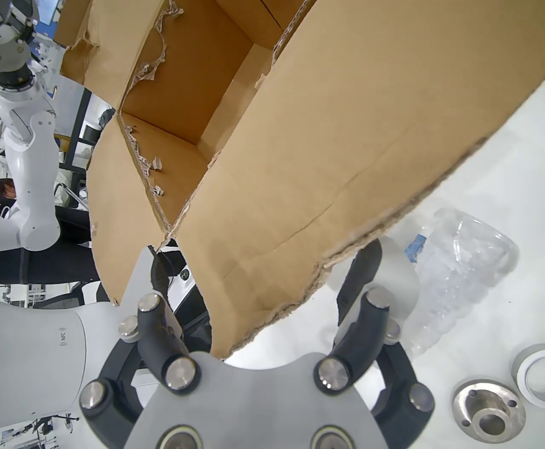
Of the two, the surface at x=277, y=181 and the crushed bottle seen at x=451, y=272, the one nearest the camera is the surface at x=277, y=181.
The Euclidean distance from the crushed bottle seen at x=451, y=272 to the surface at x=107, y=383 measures 25.5 cm.
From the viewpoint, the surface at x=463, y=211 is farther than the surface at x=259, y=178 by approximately 6.6 cm.
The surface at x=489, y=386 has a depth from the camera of 15.9 cm.
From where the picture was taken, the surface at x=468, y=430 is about 15.9 cm away.
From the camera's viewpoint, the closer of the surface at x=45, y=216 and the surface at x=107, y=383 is the surface at x=107, y=383.
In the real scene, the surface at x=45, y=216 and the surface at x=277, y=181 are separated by 79.8 cm, point to point.
